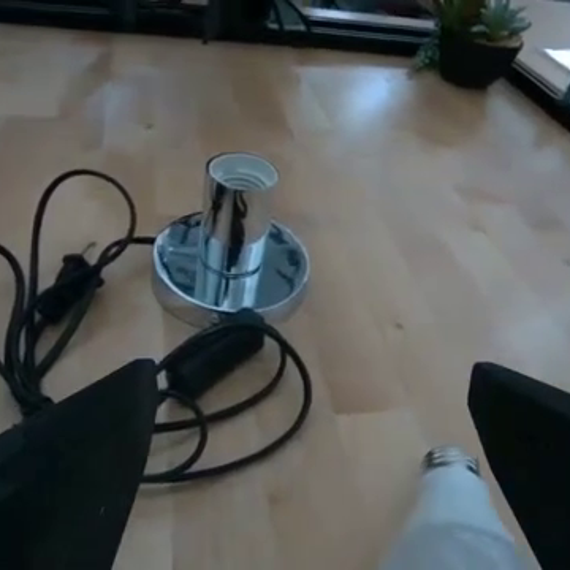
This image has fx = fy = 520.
How far should the fingers shift up or down, in the wrist frame, to be in line with the lightbulb at (452, 515)? 12 centimetres down
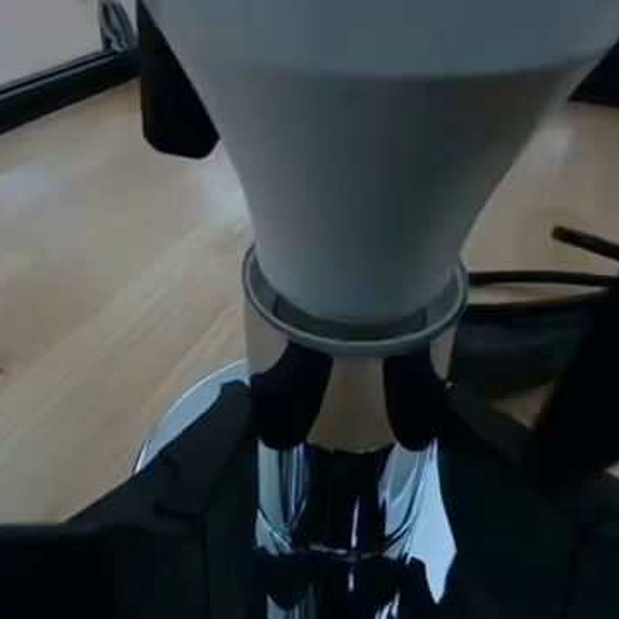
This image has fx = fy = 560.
How far should the fingers shift up or down, in the wrist frame, to be in line with the white lightbulb at (355, 189)? 5 centimetres up
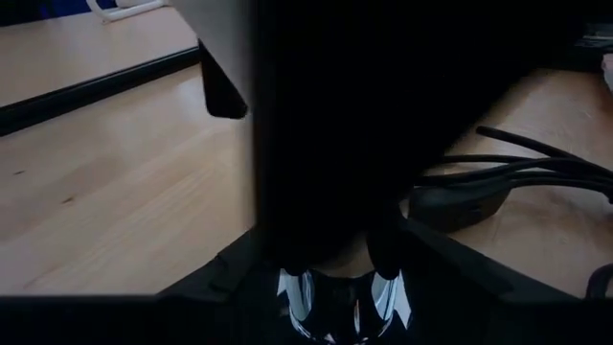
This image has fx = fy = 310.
How far should the fingers shift up or down, in the wrist frame, to be in line with the socket at (341, 302)? 2 centimetres down
